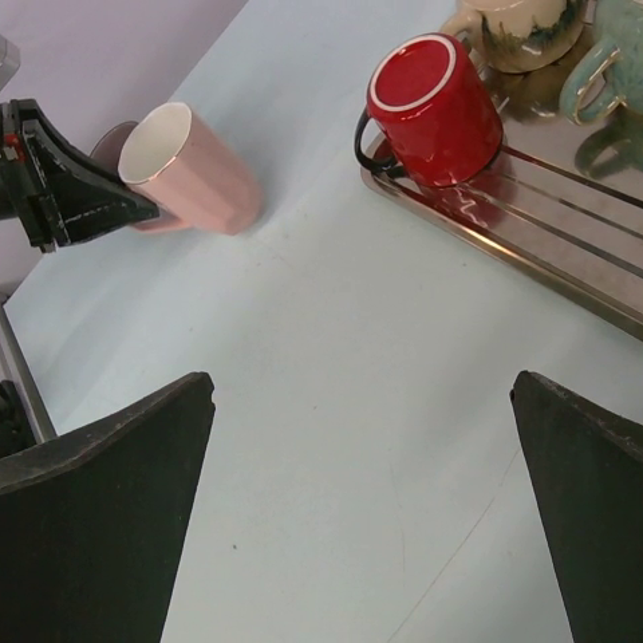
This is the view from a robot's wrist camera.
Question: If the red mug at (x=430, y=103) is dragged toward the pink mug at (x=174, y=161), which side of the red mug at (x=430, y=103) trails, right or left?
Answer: right

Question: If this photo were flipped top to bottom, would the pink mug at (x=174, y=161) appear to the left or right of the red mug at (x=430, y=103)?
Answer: left

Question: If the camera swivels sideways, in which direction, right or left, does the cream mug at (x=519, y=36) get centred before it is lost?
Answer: right

